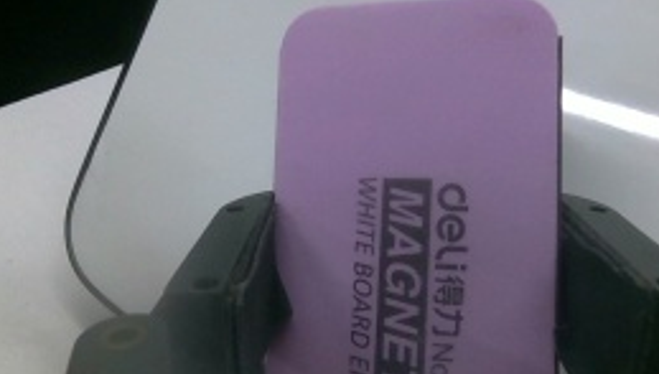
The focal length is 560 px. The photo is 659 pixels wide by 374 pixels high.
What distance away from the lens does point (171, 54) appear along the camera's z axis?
0.216m

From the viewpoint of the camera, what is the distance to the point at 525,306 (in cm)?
7.8

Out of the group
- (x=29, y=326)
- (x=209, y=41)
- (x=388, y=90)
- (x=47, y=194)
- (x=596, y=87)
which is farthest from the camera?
(x=47, y=194)

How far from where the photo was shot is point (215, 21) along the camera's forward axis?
207 millimetres

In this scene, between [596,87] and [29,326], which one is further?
[29,326]

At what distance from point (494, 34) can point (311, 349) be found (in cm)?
5.6

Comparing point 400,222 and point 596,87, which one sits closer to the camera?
point 400,222

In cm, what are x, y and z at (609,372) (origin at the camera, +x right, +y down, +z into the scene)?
(3.8, 2.5, 7.2)

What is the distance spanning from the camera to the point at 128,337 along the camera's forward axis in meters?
0.065

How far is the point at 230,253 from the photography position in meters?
0.078

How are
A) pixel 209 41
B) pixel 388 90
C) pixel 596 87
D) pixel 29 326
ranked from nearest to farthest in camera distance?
pixel 388 90 < pixel 596 87 < pixel 209 41 < pixel 29 326

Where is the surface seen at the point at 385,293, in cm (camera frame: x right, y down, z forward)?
(0.9, 1.6, 8.4)

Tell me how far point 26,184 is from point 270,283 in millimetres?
281

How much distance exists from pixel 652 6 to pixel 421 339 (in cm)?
10.8

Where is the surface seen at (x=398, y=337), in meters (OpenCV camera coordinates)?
(0.011, 0.023, 0.083)

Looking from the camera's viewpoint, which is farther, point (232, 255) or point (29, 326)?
point (29, 326)

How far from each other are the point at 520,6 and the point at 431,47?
0.014 m

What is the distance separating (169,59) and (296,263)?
151 mm

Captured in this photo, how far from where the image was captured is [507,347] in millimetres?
79

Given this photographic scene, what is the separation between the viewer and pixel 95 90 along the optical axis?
16.01 inches

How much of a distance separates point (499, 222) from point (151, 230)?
154mm

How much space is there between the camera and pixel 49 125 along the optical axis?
36.7 centimetres

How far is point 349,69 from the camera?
0.086 meters
